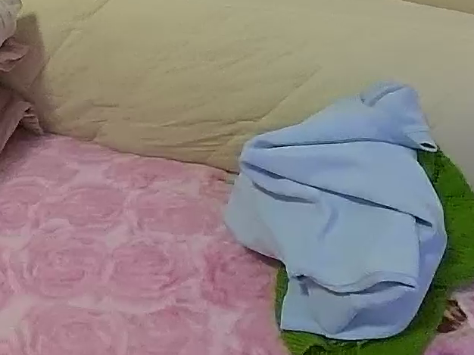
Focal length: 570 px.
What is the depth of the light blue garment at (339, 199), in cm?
68.8
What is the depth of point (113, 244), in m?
0.793
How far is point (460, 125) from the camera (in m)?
0.751
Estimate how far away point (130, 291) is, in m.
0.737
